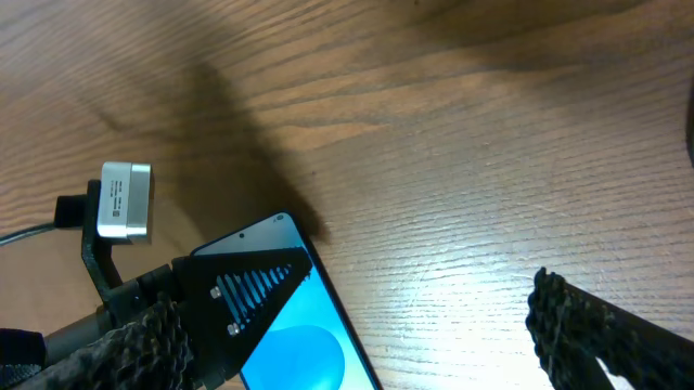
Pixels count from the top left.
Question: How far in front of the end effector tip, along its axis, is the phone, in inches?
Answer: 4.2 in along the approach axis.

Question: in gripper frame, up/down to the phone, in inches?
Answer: 5.4 in down relative to the gripper axis.

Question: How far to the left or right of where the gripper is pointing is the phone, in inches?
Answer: 1.0 in left or so.

